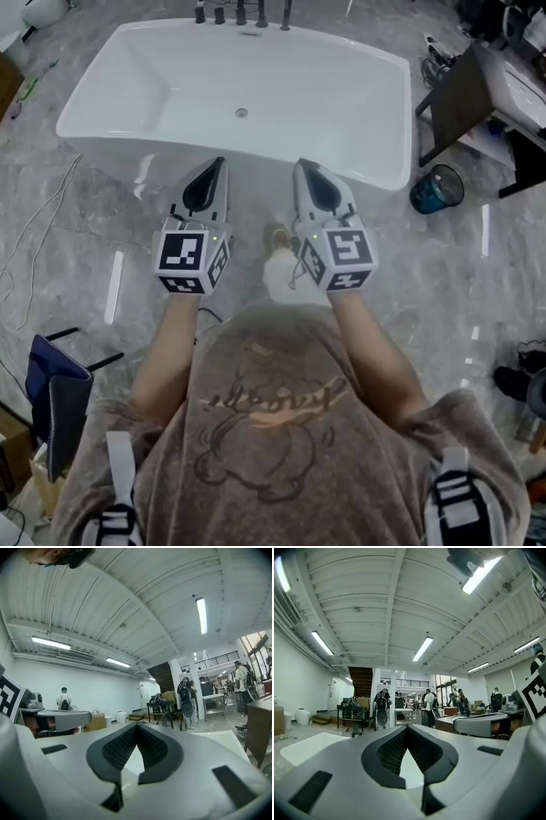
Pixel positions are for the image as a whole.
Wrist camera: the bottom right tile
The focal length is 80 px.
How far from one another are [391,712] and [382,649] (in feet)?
8.279

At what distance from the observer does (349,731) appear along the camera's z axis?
2062 mm

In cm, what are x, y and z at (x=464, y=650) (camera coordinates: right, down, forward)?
(208.6, -128.8, 264.4)

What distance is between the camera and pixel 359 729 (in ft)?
8.165

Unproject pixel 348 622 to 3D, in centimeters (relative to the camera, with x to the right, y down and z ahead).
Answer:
(-154.5, -156.5, 142.5)

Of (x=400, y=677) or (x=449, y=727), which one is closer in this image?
(x=449, y=727)

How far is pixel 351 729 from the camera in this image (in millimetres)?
2242

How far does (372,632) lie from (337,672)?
13.827 ft

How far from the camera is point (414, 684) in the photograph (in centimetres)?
559.0

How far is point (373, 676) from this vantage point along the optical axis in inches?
143.82

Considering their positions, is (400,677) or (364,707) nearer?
(364,707)

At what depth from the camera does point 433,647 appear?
2599mm

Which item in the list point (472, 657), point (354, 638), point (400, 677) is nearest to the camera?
point (354, 638)

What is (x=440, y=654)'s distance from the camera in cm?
281.0

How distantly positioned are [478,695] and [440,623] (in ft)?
17.321

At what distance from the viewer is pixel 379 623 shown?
1638 mm

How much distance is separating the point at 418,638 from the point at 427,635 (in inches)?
10.47
